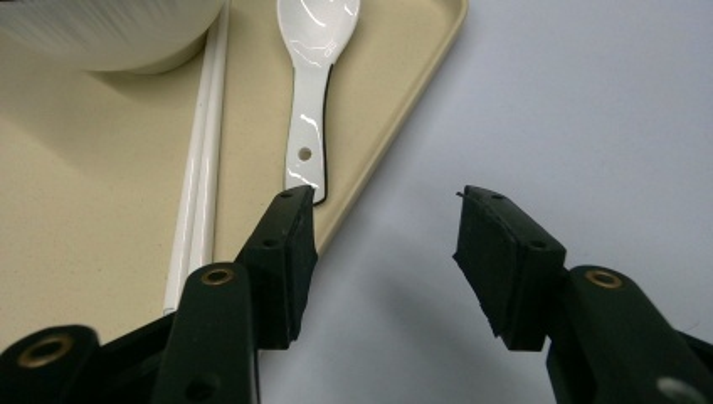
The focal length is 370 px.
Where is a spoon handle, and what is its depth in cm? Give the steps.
Position in the image: (305, 159)
Opposite edges: (290, 133), (323, 134)
Apparent size = sqrt((323 - 290)^2 + (134 - 133)^2) = 33 px
Real size ≈ 1.7 cm
Distance from the camera = focal length * real size / apparent size = 370 * 1.7 / 33 = 19.1 cm
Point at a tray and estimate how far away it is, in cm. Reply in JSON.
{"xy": [95, 127], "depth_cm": 20.6}
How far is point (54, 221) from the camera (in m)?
0.187
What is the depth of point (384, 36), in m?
0.223
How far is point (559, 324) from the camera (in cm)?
7.4
